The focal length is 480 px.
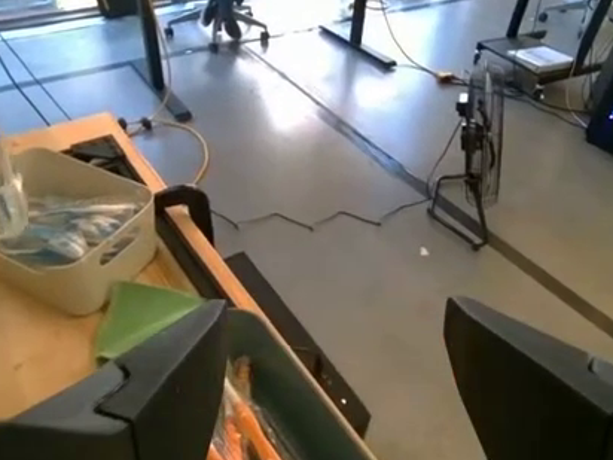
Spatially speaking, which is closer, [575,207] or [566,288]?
[566,288]

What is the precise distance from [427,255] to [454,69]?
1.76 metres

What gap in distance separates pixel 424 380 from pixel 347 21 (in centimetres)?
286.8

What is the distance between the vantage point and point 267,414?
0.40 m

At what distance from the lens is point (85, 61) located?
285.7cm

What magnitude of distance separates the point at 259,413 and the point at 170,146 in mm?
2036

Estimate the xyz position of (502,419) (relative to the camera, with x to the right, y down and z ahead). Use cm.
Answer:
(3.4, 3.2, 8.2)

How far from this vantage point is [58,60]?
2.85 metres

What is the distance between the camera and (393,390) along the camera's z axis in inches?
54.48

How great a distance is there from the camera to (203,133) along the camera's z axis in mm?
2353

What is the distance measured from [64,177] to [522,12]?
331.7 centimetres

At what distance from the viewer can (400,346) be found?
1.50 m

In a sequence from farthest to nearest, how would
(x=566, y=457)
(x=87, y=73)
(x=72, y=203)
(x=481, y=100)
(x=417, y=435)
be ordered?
(x=87, y=73) > (x=481, y=100) > (x=417, y=435) > (x=72, y=203) > (x=566, y=457)

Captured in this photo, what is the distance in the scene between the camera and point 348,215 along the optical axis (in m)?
1.95

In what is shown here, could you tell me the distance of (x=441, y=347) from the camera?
4.930 ft

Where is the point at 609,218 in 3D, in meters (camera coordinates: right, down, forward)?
(1.283, -0.050, 2.043)

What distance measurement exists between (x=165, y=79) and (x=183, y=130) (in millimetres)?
492

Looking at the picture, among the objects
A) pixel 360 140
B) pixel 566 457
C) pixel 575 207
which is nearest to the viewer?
pixel 566 457

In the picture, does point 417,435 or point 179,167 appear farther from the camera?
point 179,167

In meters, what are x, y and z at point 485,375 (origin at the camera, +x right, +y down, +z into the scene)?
(0.032, 0.026, 0.087)

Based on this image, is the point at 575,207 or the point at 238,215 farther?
the point at 575,207

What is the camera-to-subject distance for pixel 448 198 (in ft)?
6.71

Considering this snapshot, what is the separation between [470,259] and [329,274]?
1.776ft
